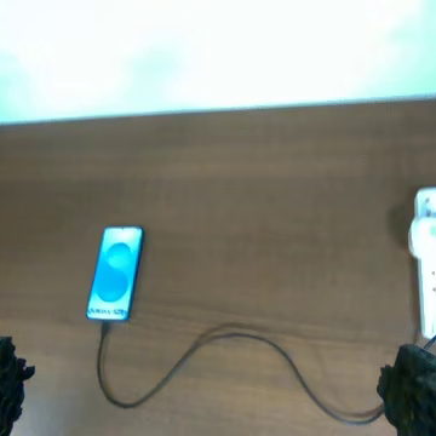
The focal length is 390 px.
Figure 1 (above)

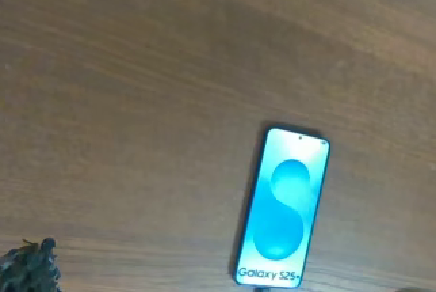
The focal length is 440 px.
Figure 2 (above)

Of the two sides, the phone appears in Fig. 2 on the right.
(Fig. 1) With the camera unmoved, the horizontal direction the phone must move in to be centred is right.
